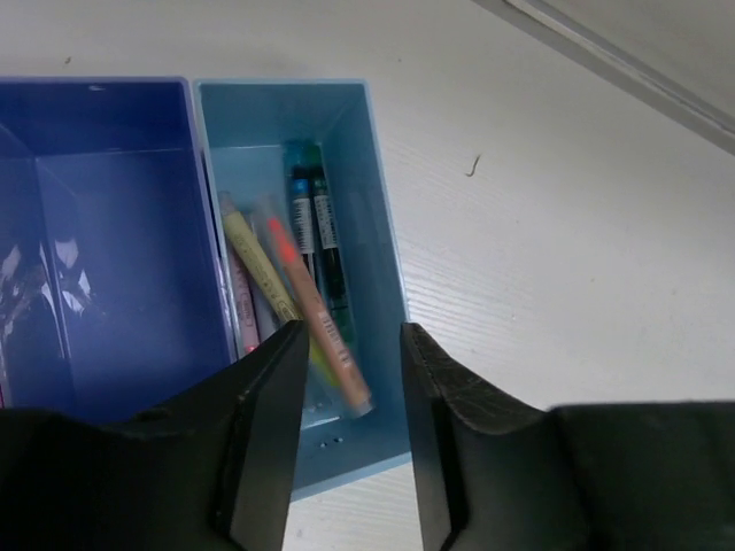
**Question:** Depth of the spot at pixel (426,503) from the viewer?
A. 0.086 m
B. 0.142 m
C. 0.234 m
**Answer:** A

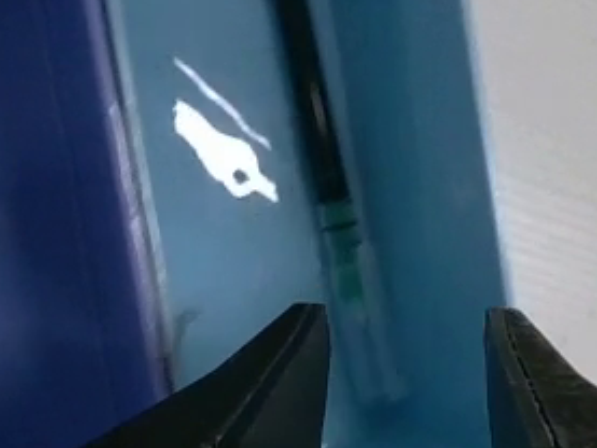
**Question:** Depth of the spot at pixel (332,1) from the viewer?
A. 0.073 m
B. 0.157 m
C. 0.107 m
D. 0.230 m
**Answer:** D

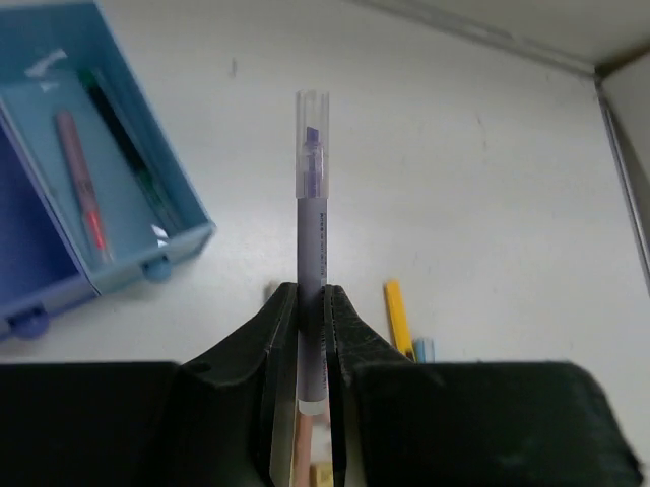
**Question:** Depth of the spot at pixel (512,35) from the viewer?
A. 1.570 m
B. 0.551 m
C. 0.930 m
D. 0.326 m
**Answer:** B

